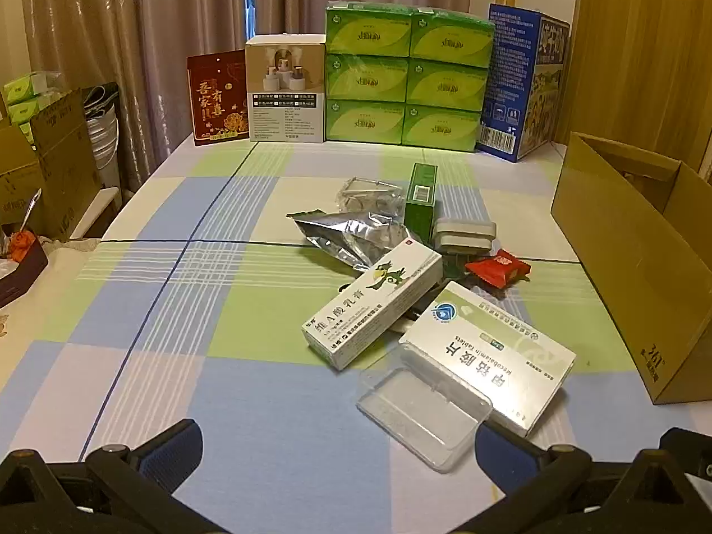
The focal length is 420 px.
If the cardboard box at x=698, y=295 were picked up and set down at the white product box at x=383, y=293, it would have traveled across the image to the left.
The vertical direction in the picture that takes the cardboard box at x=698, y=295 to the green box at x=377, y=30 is up.
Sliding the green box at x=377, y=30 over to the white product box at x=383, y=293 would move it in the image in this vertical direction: down.
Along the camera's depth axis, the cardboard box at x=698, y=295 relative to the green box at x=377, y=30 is closer.
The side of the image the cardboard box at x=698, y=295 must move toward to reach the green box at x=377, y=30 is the left.
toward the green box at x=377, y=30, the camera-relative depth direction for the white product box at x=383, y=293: farther
